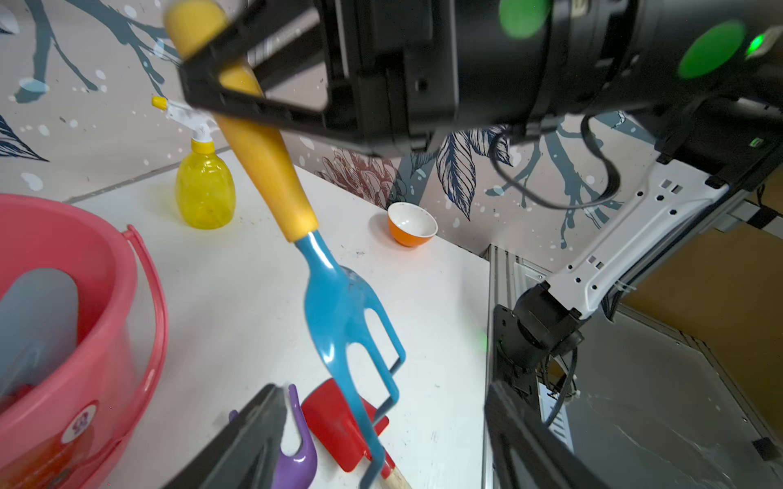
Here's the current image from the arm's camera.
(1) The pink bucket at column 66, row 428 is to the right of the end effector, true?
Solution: No.
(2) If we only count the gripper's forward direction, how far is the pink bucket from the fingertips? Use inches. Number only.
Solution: 1.5
